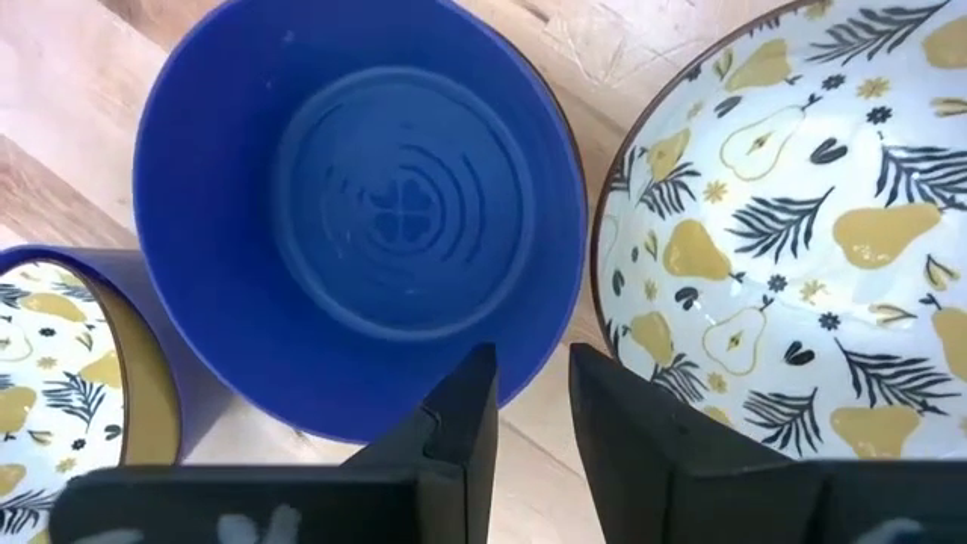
> How much distance separates the camera from the patterned bowl at column 780, row 254? No need to be exact. Reply in plain English.
Looks like 159 millimetres.
> How much distance separates the camera from the glossy blue mini bowl at column 360, row 204? No need to be exact. Reply in plain English.
Looks like 165 millimetres.
> Are you pointing at the patterned bowl at column 780, row 254 closely enough that the miss is under 40 millimetres? (Y/N)
N.
> L/R offset to the glossy blue mini bowl at column 360, row 204 from the tips? No need to be exact. Reply in plain English.
Maybe 53 millimetres to the left.
